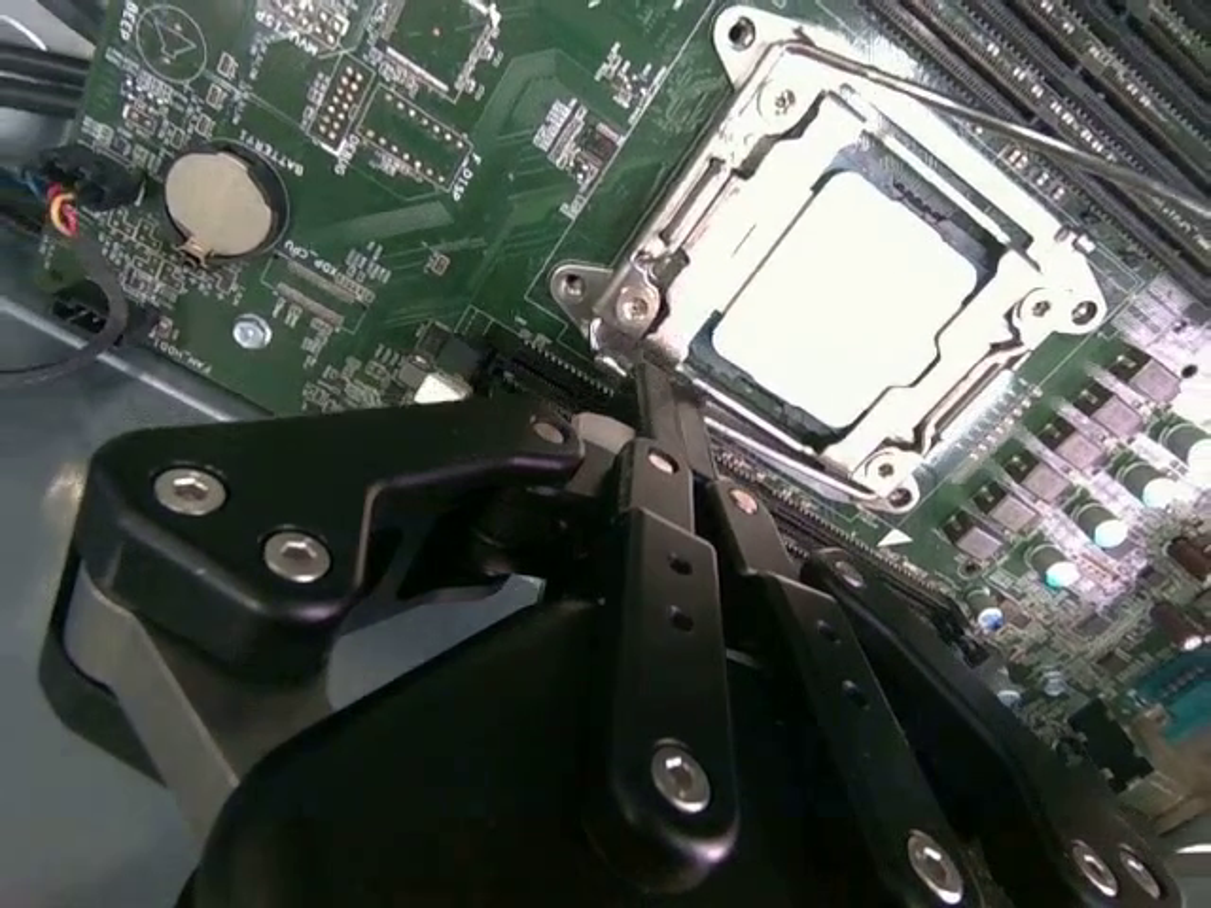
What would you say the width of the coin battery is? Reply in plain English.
About 2.4 cm across.
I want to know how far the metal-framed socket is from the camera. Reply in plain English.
Roughly 15.2 cm from the viewpoint.
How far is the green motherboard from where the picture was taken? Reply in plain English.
Around 14.5 cm.
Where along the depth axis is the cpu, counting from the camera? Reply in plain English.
Maybe 15.4 cm.
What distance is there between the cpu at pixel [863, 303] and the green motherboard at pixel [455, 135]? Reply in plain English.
About 8.9 cm.
